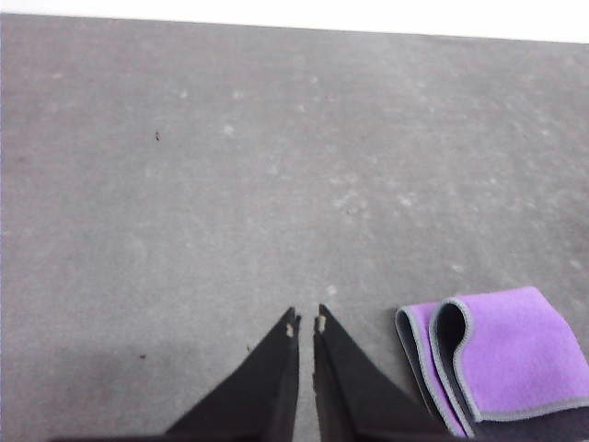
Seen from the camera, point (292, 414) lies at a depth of 10.3 centimetres.
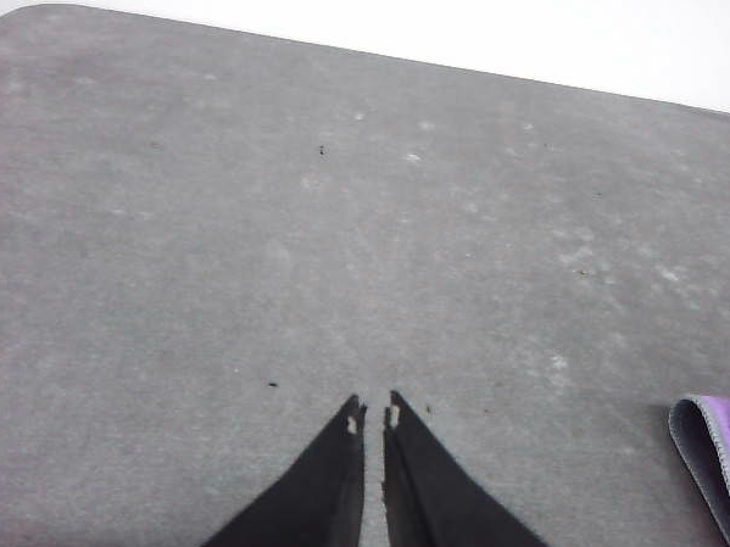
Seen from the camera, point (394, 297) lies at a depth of 32.1 centimetres.
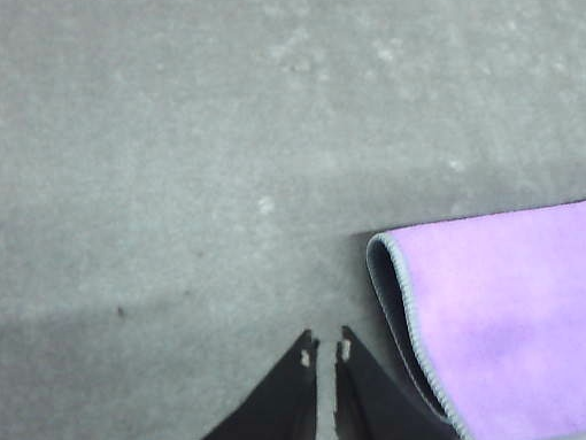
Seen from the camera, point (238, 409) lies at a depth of 8.8 centimetres.
